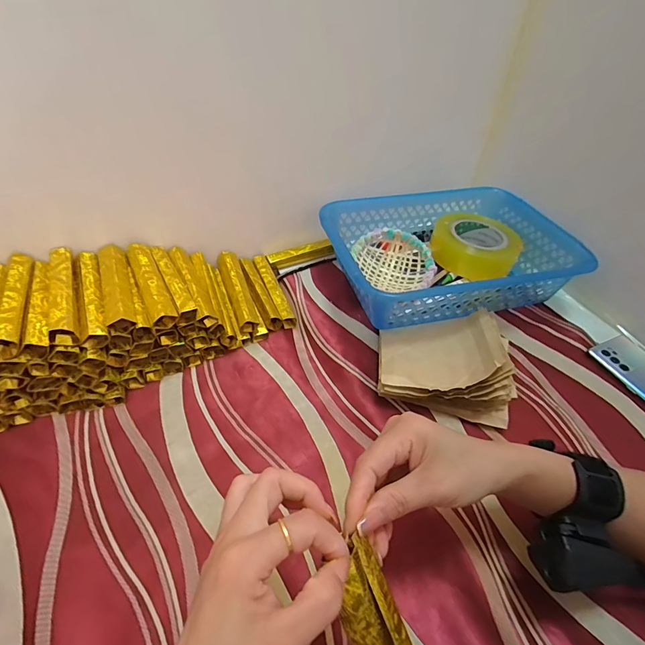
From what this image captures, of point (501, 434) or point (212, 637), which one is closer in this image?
point (212, 637)

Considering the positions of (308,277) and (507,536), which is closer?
(507,536)

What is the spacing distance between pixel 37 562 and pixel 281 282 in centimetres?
40.1

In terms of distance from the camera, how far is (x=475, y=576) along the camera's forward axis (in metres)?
0.309

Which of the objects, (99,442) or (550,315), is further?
(550,315)

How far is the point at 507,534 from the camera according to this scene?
1.090 ft

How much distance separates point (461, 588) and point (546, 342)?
1.070ft

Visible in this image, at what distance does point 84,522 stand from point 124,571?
6.2cm

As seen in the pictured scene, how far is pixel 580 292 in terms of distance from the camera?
0.553 meters

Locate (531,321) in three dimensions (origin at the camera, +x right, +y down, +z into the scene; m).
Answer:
(0.290, -0.001, 0.522)

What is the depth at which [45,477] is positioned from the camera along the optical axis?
1.201 feet

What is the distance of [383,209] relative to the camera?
0.593m

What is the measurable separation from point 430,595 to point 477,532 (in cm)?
6.5

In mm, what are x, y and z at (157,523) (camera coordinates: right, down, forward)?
(-149, 181, 340)

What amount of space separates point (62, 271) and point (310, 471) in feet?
1.116

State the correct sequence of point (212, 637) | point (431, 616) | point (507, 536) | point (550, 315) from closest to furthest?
point (212, 637) → point (431, 616) → point (507, 536) → point (550, 315)

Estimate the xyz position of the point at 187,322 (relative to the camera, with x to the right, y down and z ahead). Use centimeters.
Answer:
(-15.3, 0.0, 42.7)

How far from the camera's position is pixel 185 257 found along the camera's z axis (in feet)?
1.629

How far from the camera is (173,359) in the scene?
1.452 ft

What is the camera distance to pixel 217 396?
433mm

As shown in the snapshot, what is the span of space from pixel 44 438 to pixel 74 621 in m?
0.181

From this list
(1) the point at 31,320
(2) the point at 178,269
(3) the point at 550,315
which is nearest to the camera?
(1) the point at 31,320

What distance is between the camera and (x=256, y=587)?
179 millimetres
